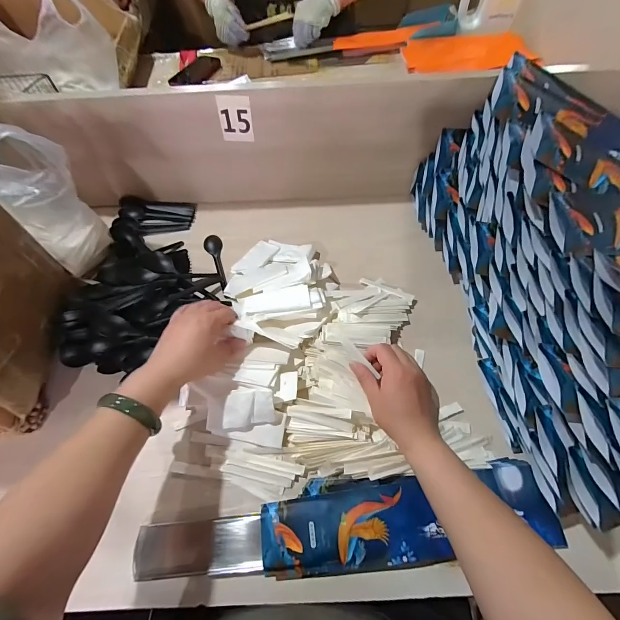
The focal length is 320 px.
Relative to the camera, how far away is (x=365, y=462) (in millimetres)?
380

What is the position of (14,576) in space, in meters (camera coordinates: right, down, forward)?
(-0.206, 0.185, 0.222)

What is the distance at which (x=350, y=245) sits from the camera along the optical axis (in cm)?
57.8

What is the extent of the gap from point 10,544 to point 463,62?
42.20 inches

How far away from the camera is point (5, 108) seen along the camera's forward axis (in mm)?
479

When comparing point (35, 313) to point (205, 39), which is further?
point (205, 39)

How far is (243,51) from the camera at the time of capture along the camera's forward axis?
941 mm

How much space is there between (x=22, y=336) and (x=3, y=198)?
19.4cm

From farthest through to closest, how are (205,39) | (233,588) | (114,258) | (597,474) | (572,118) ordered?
1. (205,39)
2. (114,258)
3. (572,118)
4. (233,588)
5. (597,474)

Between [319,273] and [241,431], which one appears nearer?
[241,431]

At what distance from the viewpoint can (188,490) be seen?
409 mm

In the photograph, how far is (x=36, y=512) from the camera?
0.242 metres

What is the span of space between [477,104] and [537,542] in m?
0.542

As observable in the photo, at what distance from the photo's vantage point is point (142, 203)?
62.4 cm

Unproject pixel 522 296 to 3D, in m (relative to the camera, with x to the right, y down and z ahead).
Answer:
(0.254, -0.016, 0.383)

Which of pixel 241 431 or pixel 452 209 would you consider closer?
pixel 241 431

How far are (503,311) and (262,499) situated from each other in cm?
38.1

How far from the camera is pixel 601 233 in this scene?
354mm

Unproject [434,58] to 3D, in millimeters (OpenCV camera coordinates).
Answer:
(298, -603, 767)

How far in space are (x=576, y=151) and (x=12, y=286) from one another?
2.357ft

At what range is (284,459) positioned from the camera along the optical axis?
1.377 feet

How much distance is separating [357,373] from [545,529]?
10.41 inches

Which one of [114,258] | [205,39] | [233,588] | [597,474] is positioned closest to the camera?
[597,474]
